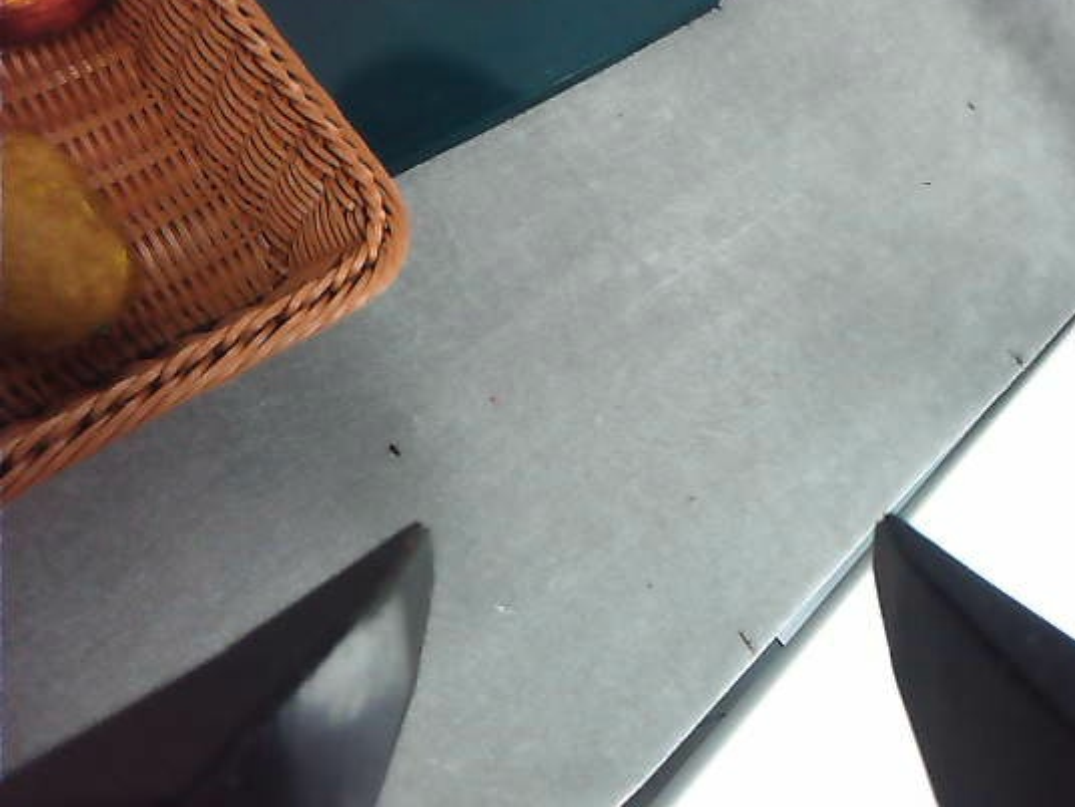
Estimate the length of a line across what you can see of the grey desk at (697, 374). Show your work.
Physical span ≈ 24.9 cm
Opposite edges: (472, 141), (859, 541)
Apparent span = √((859 - 472)² + (541 - 141)²) = 557 px
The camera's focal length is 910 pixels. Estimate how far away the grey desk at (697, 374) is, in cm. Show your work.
Distance from the camera = focal length · physical span / apparent span = 910 · 24.9 / 557 = 40.7 cm
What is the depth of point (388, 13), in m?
0.42
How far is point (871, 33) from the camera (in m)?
0.54
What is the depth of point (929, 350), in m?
0.46
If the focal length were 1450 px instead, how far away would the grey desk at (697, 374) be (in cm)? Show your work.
Distance from the camera = focal length · physical span / apparent span = 1450 · 24.9 / 557 = 64.8 cm
